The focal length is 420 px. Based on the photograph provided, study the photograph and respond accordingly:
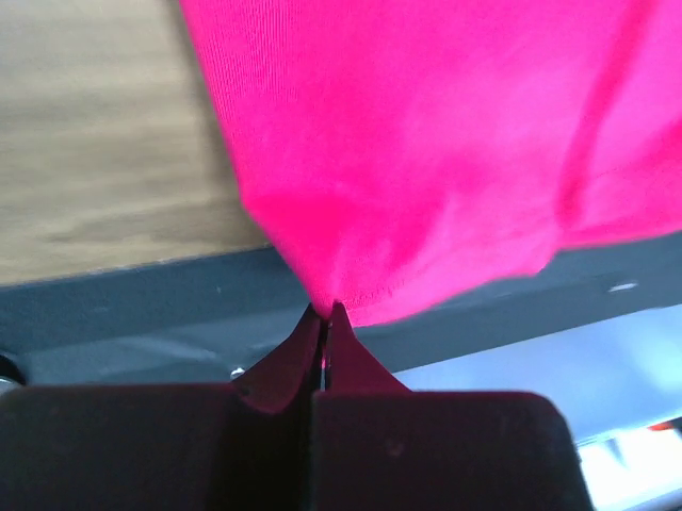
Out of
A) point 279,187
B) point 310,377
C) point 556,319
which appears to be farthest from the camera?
point 556,319

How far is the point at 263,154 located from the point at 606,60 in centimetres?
11.7

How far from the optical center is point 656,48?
0.445ft

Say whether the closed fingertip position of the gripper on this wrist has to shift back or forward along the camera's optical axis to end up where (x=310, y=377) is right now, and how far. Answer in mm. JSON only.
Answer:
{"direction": "back", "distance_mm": 64}

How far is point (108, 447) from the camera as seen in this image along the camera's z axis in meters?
0.031

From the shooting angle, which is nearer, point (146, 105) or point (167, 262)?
point (146, 105)

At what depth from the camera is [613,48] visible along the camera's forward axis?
5.28 inches

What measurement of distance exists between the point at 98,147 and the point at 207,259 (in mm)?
54

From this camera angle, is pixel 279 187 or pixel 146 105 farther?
pixel 279 187

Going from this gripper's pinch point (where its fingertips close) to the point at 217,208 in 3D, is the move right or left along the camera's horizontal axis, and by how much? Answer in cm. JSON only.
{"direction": "left", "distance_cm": 3.6}

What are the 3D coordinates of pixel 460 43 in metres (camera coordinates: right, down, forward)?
(0.034, -0.063, 0.119)

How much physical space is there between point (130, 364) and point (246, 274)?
0.074 meters

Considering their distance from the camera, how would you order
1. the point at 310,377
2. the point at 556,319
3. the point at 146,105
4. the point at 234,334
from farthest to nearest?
1. the point at 556,319
2. the point at 234,334
3. the point at 146,105
4. the point at 310,377

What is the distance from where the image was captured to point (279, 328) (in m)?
0.199

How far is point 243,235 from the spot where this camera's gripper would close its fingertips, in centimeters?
4.0

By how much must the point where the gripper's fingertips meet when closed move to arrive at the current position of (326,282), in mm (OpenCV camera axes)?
(0, -9, 2)

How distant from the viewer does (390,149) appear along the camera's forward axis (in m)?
0.139

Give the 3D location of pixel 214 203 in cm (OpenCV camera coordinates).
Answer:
(-4.2, -1.9, 13.6)

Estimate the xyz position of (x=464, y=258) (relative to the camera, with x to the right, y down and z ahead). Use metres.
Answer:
(0.054, -0.002, 0.186)

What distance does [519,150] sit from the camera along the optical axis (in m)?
0.156

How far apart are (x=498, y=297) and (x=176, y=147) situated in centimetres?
18.9

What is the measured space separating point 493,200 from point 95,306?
0.160 m

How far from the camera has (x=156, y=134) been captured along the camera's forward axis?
0.114m

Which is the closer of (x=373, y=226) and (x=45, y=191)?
(x=45, y=191)

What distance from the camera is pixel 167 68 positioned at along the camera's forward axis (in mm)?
102

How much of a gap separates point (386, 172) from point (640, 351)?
378mm

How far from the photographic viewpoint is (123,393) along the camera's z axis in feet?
0.111
